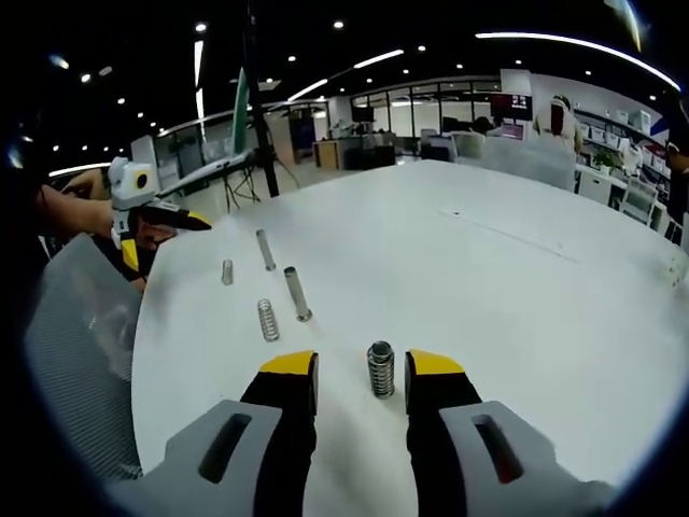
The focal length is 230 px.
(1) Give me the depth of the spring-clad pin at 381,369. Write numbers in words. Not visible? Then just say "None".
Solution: twelve centimetres
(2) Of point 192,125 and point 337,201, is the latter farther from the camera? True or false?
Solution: false
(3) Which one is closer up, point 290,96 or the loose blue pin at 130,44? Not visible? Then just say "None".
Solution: None
